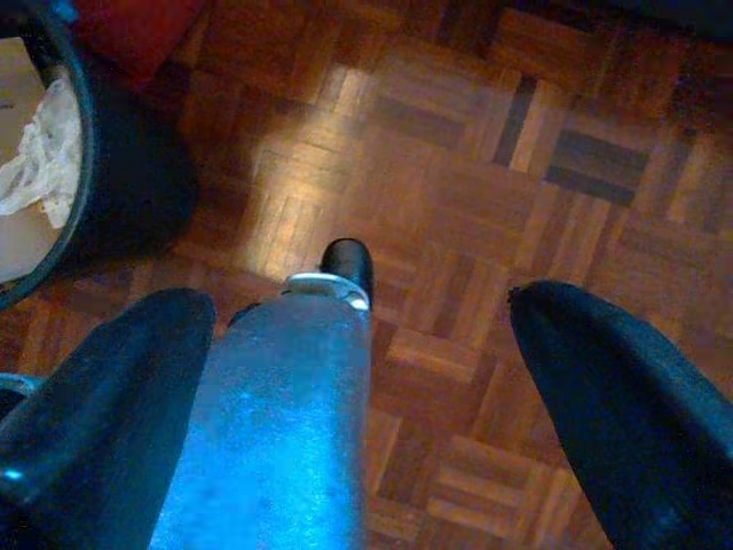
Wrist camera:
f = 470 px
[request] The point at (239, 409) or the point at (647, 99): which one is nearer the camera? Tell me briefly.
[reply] The point at (239, 409) is the nearer one.
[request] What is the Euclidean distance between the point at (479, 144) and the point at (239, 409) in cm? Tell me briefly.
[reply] Straight line: 55.1 centimeters.
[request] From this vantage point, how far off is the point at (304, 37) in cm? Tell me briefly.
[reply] I'd estimate 58.9 centimeters.
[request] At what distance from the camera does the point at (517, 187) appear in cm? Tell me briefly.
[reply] Roughly 61.7 centimeters from the viewpoint.
